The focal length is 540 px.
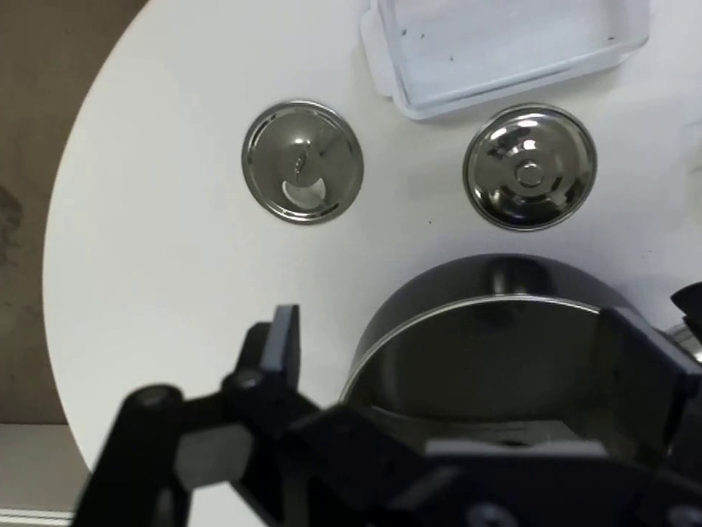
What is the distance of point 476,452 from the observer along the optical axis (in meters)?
0.100

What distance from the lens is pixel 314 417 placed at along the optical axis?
9.7 cm

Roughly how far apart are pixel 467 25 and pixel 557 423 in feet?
1.064

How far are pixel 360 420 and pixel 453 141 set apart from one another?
0.347 meters

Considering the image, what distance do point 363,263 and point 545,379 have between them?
0.179 meters

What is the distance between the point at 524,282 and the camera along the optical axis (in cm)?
35.1

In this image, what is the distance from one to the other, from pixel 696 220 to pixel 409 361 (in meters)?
0.240

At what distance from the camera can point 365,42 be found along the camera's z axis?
39.8 centimetres

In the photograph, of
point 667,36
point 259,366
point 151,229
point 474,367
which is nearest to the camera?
point 259,366

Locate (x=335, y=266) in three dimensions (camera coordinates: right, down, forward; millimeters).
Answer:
(-14, 2, 469)

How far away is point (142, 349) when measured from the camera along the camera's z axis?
542 millimetres

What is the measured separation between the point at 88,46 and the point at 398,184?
1.090 metres

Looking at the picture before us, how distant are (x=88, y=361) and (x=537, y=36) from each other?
0.517 m

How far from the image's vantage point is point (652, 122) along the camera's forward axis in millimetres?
379

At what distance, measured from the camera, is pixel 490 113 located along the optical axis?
401 mm

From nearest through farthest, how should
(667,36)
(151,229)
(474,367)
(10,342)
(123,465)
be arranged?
(123,465), (667,36), (474,367), (151,229), (10,342)

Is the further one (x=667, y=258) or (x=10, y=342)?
(x=10, y=342)

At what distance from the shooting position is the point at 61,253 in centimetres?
52.3

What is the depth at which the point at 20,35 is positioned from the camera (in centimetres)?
122.9

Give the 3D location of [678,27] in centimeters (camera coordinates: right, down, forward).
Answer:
(21.5, -15.5, 35.6)

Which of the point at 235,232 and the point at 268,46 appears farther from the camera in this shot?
the point at 235,232

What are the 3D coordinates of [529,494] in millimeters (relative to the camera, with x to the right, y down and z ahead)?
(30, 38, 89)

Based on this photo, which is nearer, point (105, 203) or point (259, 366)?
point (259, 366)
